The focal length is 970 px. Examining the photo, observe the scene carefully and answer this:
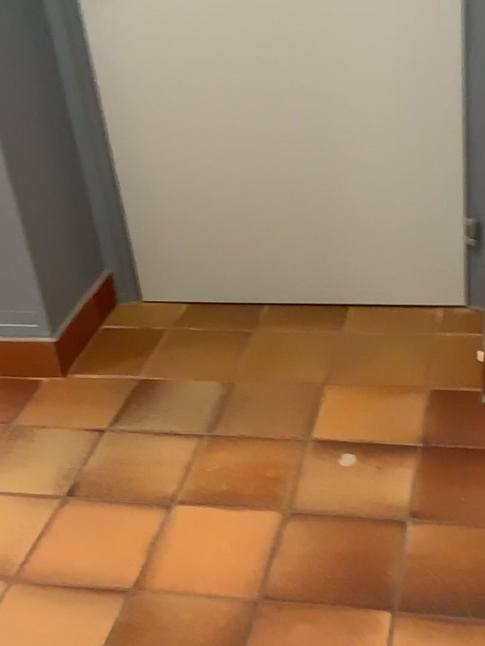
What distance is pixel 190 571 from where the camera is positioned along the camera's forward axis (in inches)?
75.4

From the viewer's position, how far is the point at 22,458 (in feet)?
7.55

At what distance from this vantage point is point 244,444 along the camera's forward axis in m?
2.25

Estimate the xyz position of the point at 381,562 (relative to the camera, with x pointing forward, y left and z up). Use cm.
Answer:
(186, -27, -46)

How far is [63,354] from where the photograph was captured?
104 inches

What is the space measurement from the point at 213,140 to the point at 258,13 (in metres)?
0.37

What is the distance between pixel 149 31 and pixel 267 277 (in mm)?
742

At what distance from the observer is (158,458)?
225 cm

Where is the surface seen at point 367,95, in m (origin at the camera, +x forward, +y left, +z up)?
(2.42, -0.32, 0.57)

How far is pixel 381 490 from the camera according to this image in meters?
2.05

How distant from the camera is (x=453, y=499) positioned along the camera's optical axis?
1994mm

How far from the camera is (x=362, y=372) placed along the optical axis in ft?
8.01

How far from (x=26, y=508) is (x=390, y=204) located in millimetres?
1200

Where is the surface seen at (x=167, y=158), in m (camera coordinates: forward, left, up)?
(2.67, 0.20, 0.45)

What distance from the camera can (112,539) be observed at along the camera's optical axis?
6.64ft
